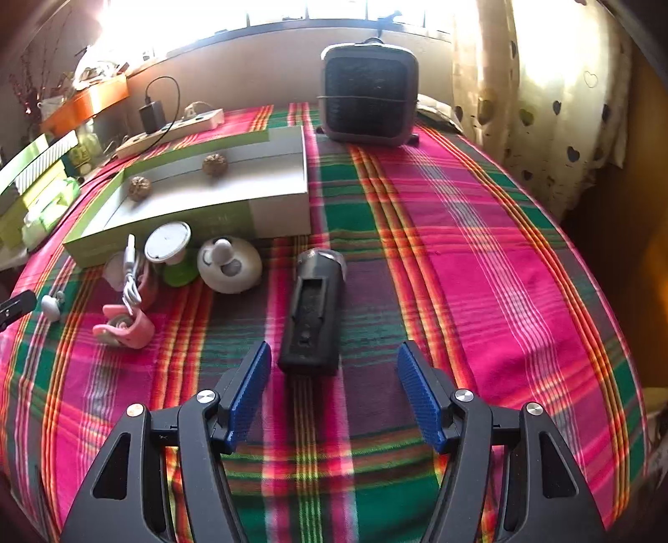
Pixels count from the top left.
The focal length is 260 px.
- How far off is the spot at pixel column 518, row 327 from whoever took this picture?
A. 12.9cm
B. 26.3cm
- A.
- distance camera the spot at pixel column 181, row 468
A. 2.0cm
B. 4.3cm
- B.
- Taking depth into account, what's the distance between the spot at pixel column 457, row 123 and the spot at pixel column 518, row 327?
A. 40.3cm
B. 22.2cm
C. 73.4cm
D. 12.2cm
- A.
- How far off is the spot at pixel column 457, row 123 from whoever took this picture?
A. 73.8cm
B. 36.1cm
C. 308.6cm
D. 150.9cm
- B.
- How far off is the spot at pixel column 538, row 298 from whoever took this picture?
A. 14.1cm
B. 25.8cm
- A.
